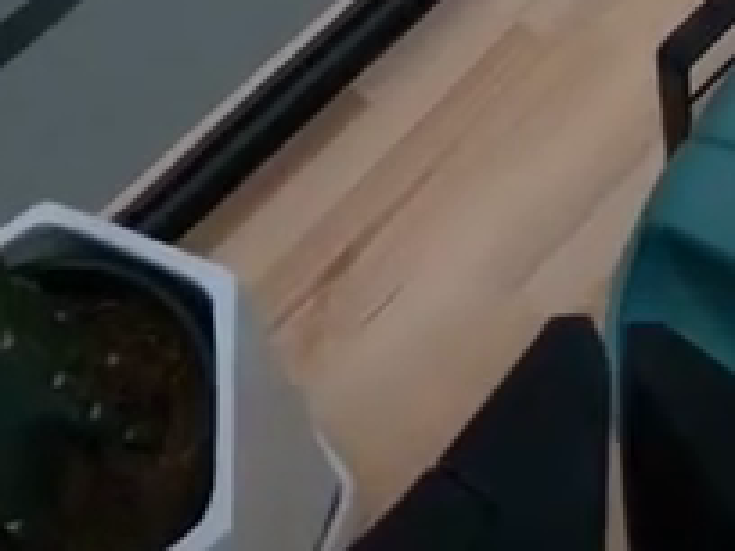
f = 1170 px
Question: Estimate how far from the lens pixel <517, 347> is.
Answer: 18.8 in.

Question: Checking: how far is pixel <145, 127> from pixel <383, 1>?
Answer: 46.3 in.

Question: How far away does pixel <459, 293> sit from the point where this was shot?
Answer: 19.5 in.

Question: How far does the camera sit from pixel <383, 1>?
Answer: 22.0 in.

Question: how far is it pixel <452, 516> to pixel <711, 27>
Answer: 10.6 in.

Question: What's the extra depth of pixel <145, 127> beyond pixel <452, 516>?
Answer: 63.7 in.

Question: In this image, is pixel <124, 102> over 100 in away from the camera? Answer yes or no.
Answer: No.

